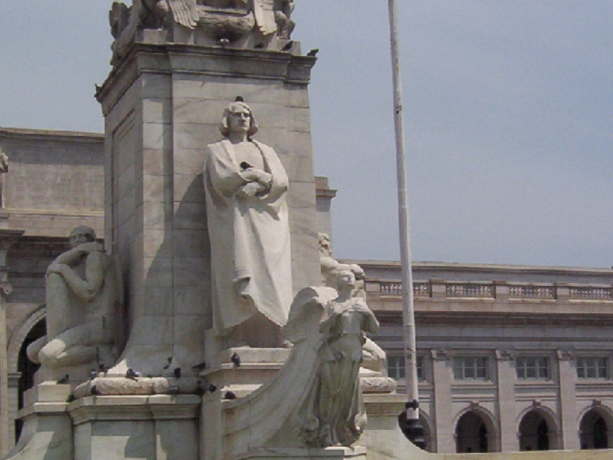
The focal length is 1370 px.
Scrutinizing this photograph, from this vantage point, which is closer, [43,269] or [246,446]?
[246,446]

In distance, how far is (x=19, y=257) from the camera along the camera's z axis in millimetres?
59959

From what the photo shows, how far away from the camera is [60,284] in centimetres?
1681

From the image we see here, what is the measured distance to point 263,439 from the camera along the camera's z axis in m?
14.0

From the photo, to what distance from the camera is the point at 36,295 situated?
2356 inches

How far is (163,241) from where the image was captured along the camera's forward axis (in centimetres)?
1636

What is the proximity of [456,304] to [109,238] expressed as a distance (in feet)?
168

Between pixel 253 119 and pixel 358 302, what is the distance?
4.29 meters

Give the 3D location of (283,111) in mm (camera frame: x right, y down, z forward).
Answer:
(-294, -1478, 17196)

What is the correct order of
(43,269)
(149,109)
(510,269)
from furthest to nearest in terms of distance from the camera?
(510,269), (43,269), (149,109)

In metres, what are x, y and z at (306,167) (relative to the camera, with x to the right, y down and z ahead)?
(0.00, -0.78, 17.14)

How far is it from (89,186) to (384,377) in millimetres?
46796

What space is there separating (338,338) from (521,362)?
192 feet

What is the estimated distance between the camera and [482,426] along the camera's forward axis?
239 ft

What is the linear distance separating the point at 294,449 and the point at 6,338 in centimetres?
4712

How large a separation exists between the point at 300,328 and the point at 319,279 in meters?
3.42

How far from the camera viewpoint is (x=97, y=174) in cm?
6252

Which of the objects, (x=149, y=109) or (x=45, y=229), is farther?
(x=45, y=229)

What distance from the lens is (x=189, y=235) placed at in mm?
16481

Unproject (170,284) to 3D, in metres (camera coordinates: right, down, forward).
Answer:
(-1.63, 0.65, 16.30)

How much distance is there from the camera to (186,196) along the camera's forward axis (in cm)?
1654

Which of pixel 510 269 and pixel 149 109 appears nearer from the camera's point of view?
pixel 149 109

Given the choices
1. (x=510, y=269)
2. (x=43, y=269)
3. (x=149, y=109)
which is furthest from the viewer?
(x=510, y=269)
